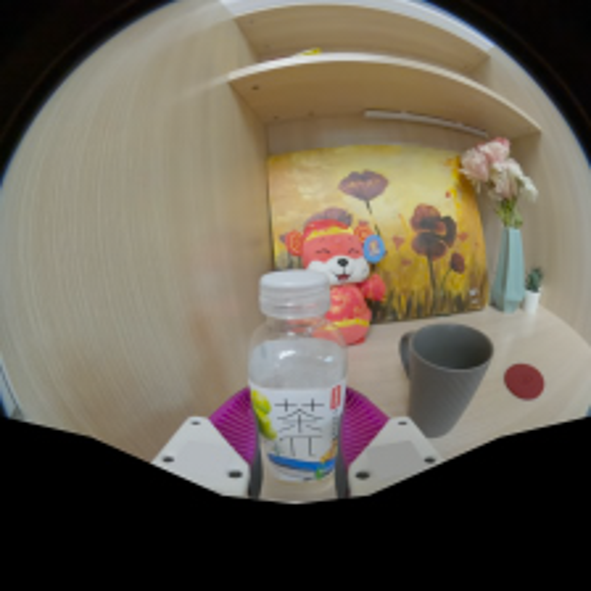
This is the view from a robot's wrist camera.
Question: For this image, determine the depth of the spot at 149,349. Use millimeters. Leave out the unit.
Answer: 139

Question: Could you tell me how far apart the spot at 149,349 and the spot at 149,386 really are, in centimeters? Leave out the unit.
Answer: 2.8

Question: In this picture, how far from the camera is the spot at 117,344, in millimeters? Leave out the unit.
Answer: 110

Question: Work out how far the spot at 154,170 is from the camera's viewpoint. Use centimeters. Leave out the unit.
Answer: 14.1

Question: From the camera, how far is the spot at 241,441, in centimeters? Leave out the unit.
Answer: 8.5

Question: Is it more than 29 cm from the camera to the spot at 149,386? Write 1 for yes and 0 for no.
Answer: 0

